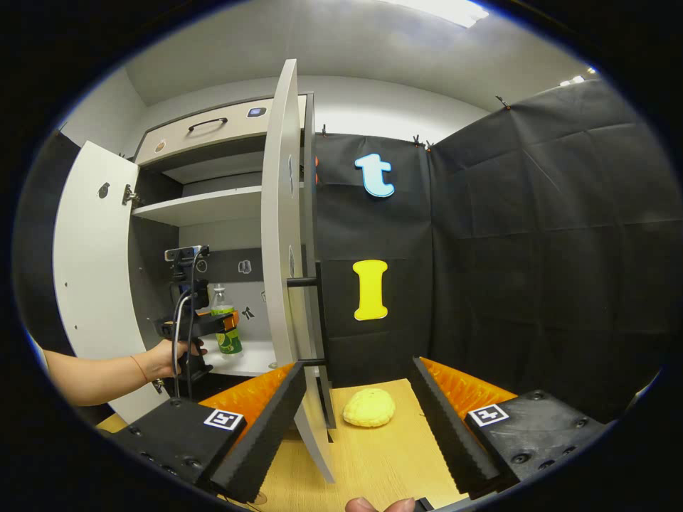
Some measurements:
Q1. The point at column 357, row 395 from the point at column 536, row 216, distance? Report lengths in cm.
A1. 92.4

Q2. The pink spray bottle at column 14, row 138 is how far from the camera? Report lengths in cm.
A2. No pink spray bottle in this image.

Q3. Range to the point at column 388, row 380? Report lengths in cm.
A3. 104.9

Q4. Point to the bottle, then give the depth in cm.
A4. column 229, row 343, 49.9cm

